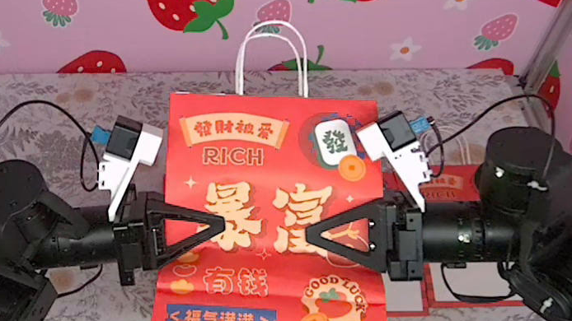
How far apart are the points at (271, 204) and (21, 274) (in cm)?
24.1
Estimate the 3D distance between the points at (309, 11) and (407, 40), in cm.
22.0
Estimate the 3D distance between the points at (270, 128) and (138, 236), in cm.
16.6
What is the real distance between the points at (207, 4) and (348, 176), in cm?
65.1
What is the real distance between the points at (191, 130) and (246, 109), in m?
0.06
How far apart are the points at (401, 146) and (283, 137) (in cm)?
11.2
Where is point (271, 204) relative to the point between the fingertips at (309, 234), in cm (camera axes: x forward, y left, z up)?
-0.3, 3.7, 3.0
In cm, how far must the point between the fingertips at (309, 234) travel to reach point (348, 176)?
6.8
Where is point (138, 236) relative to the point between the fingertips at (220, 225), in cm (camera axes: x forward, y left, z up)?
-5.4, 7.4, -0.2
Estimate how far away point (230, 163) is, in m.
0.58
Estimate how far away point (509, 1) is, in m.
1.14
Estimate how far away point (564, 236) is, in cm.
51.9
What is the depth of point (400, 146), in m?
0.55
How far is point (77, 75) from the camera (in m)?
1.25
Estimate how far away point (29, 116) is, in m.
1.18
